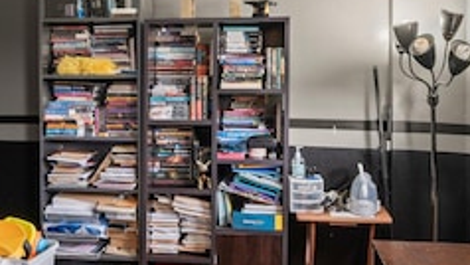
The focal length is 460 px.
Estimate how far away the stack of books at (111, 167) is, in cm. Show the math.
Opposite edges: (91, 180), (137, 180)
True size ~ 28.2 cm
Size in pixels = 137 - 91 = 46 px
Distance from the camera = focal length * true size / size in pixels = 460 * 28.2 / 46 = 282.0 cm
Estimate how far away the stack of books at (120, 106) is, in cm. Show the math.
Opposite edges: (120, 82), (120, 137)
True size ~ 33.4 cm
Size in pixels = 137 - 82 = 55 px
Distance from the camera = focal length * true size / size in pixels = 460 * 33.4 / 55 = 279.3 cm
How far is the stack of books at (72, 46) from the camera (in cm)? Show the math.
Opposite edges: (71, 24), (71, 73)
True size ~ 30.4 cm
Size in pixels = 73 - 24 = 49 px
Distance from the camera = focal length * true size / size in pixels = 460 * 30.4 / 49 = 285.4 cm
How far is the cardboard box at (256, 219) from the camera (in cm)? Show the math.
Opposite edges: (231, 220), (282, 222)
True size ~ 28.6 cm
Size in pixels = sqrt((282 - 231)**2 + (222 - 220)**2) = 51 px
Distance from the camera = focal length * true size / size in pixels = 460 * 28.6 / 51 = 258.0 cm
